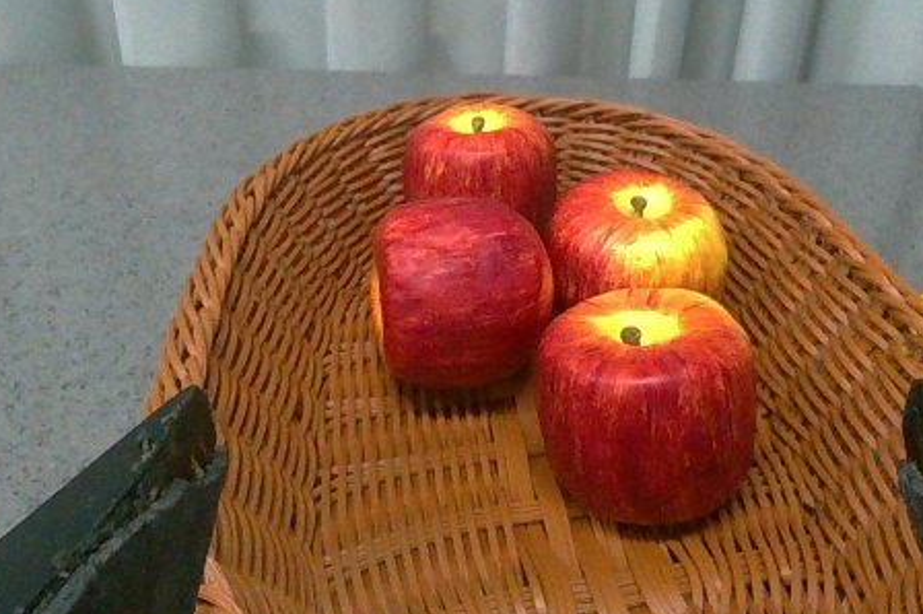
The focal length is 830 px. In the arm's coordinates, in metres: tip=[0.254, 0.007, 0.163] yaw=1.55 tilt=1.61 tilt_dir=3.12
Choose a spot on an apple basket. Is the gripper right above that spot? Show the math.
Apple basket: at (402, 555)
Going straight down, the gripper lands: below the image
Error right in the image ≈ -0.026 m
Error up in the image ≈ 0.091 m
Image right, in the arm's axes = (cos(yaw), sin(yaw)) = (cos(1.55), sin(1.55)) = (0.021, 1.000)
Image up, in the arm's axes = (-sin(yaw), cos(yaw)) = (-1.000, 0.021)
Move = error right · image right + error up · image up = -0.026 · (0.021, 1.000) + 0.091 · (-1.000, 0.021) = (-0.092, -0.024) m
Target = tip + move = (0.254, 0.007) + (-0.092, -0.024) = (0.162, -0.017) m
Length of the move = √((-0.092)² + (-0.024)²) = 0.095 m
Lined up (within 0.02 m)? 0.095 ≥ 0.02, so no
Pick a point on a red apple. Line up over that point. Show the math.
Red apple: at (645, 390)
Going straight down, the gripper lands: below the image
Error right in the image ≈ 0.042 m
Error up in the image ≈ 0.101 m
Image right, in the arm's axes = (cos(yaw), sin(yaw)) = (cos(1.55), sin(1.55)) = (0.021, 1.000)
Image up, in the arm's axes = (-sin(yaw), cos(yaw)) = (-1.000, 0.021)
Move = error right · image right + error up · image up = 0.042 · (0.021, 1.000) + 0.101 · (-1.000, 0.021) = (-0.100, 0.044) m
Target = tip + move = (0.254, 0.007) + (-0.100, 0.044) = (0.154, 0.051) m
Length of the move = √((-0.100)² + 0.044²) = 0.109 m
Lined up before moving (within 0.02 m)? 0.109 ≥ 0.02, so no
